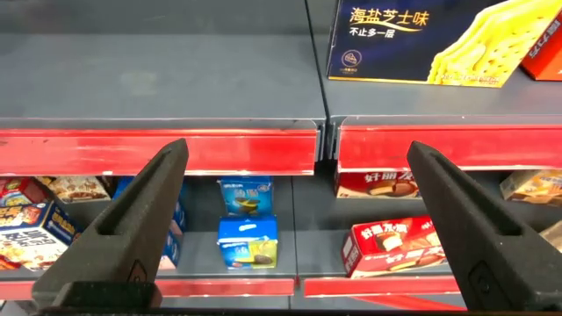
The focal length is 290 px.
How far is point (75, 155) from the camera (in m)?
0.237
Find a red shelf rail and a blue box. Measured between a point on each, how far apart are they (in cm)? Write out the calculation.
Red shelf rail: pixel (44, 152), depth: about 23.4 cm
Blue box: pixel (247, 242), depth: about 48.1 cm
Gap across the image: about 20.3 cm
Depth gap = 48.1 - 23.4 = 24.7 cm
Distance = sqrt(gap across the image^2 + depth gap^2) = sqrt(20.3^2 + 24.7^2) = 32.0 cm
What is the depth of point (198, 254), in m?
0.586
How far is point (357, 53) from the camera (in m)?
0.249
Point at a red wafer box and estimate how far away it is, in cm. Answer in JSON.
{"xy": [391, 246], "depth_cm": 49.4}
